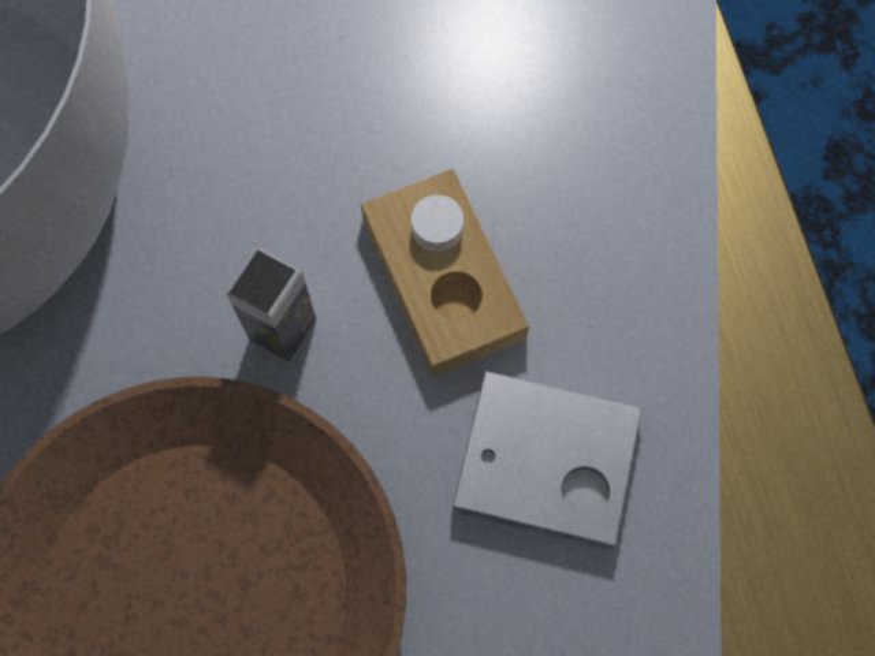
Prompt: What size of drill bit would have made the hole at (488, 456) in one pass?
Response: approximately 0.2 inches

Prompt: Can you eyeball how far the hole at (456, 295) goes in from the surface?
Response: approximately 0.4 inches

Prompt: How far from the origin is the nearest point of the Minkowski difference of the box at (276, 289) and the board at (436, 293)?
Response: approximately 1.3 inches

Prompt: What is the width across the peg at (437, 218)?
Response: approximately 0.8 inches

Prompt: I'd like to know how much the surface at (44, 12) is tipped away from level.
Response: approximately 65 deg

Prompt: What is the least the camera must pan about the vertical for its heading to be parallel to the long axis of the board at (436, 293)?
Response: approximately 23 deg

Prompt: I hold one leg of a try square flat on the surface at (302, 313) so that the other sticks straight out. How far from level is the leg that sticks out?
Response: approximately 0 deg

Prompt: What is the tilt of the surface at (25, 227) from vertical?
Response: approximately 2 deg

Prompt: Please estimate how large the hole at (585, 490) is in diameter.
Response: approximately 0.7 inches

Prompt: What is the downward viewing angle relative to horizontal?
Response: approximately 71 deg

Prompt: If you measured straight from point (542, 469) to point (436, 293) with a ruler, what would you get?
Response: approximately 3.3 inches

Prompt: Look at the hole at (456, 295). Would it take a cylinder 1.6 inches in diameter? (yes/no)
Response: no

